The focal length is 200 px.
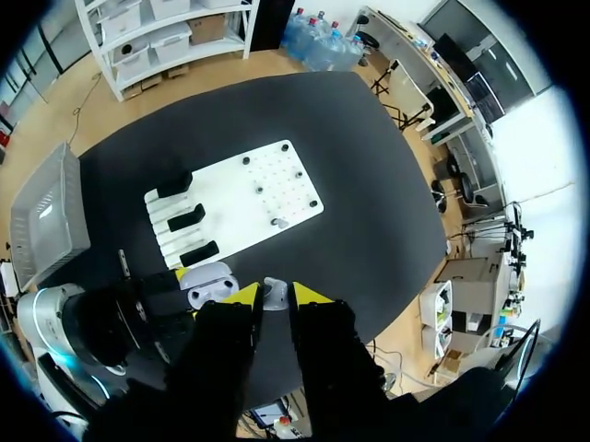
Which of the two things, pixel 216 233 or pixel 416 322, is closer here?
pixel 216 233

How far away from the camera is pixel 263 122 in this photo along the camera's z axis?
36.7cm

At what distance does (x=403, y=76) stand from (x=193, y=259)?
152.0 centimetres

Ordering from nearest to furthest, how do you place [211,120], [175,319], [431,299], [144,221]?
[175,319] → [144,221] → [211,120] → [431,299]

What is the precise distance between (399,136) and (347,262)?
0.417 meters

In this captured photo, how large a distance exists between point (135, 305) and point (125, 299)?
0.037ft

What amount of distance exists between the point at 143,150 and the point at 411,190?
64.7 cm

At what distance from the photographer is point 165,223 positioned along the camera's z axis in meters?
0.285

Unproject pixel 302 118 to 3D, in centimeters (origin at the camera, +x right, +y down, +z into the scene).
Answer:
(4.3, -21.3, 39.2)

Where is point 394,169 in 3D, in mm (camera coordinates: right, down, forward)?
(288, -117, 439)

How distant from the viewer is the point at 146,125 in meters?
0.306

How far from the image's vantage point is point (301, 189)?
1.168 ft

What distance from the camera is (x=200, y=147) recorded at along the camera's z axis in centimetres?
32.9

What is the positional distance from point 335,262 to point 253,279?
0.154 m

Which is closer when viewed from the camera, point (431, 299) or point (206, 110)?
point (206, 110)

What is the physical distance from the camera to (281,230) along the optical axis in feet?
1.095

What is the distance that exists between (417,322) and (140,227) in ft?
6.199

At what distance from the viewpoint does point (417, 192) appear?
1.482ft

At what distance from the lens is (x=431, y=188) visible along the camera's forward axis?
149.8 cm

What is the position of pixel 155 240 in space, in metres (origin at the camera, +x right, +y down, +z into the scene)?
(-0.219, 0.045, 0.281)

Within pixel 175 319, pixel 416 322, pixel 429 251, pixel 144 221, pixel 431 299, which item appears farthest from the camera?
pixel 416 322

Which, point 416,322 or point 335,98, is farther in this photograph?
point 416,322

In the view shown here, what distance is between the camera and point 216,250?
26.5 cm
